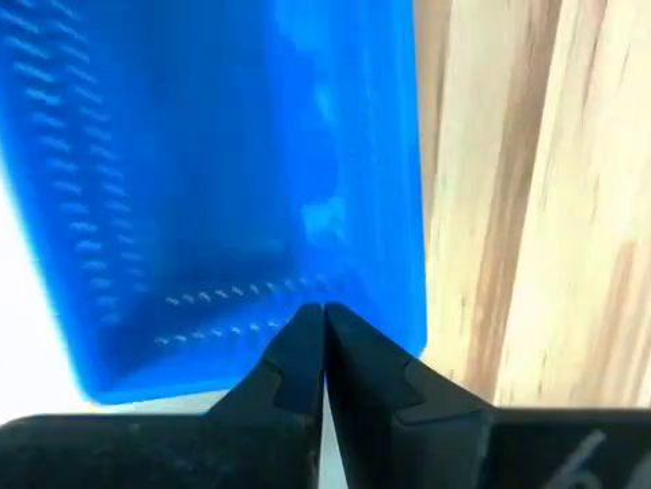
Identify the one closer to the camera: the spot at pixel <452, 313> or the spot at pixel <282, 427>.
spot at pixel <282, 427>

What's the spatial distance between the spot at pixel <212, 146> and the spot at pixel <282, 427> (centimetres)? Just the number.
15.8

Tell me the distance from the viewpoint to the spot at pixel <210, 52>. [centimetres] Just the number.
16.5

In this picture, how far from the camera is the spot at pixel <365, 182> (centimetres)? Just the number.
18.8

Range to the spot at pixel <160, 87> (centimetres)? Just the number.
16.5

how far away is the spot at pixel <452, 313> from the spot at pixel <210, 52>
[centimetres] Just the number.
16.0

